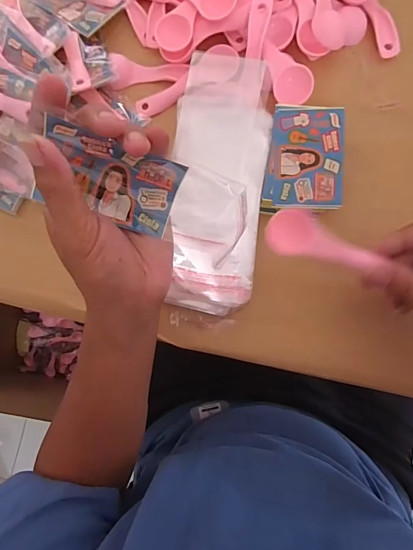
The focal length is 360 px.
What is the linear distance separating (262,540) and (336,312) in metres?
0.19

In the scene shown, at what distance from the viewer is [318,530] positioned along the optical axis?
284 millimetres

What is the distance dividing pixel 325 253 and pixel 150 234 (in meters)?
0.14

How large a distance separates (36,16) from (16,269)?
27.0cm

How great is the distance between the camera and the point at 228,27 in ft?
1.22

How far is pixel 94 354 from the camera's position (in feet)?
0.95

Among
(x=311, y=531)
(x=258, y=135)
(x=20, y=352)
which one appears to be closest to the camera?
(x=311, y=531)

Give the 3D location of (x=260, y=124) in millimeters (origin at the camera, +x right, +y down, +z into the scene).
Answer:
(50, -140, 348)

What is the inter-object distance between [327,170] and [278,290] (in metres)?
0.12

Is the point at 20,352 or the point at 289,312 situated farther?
the point at 20,352

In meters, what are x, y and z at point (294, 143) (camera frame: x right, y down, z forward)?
(0.081, -0.121, 0.340)

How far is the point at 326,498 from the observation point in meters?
0.32

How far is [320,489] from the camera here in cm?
32.8

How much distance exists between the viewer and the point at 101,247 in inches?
9.10

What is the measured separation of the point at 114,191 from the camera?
253 millimetres

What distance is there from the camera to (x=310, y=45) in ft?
1.16

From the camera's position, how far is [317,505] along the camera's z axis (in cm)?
31.1

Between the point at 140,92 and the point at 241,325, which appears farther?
the point at 140,92

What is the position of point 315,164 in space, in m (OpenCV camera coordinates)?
(0.100, -0.100, 0.338)

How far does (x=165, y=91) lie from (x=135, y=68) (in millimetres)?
43

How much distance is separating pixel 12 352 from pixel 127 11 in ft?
3.50

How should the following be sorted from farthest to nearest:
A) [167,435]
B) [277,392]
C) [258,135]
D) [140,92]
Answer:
[277,392] → [167,435] → [140,92] → [258,135]

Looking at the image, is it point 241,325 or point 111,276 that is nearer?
point 111,276
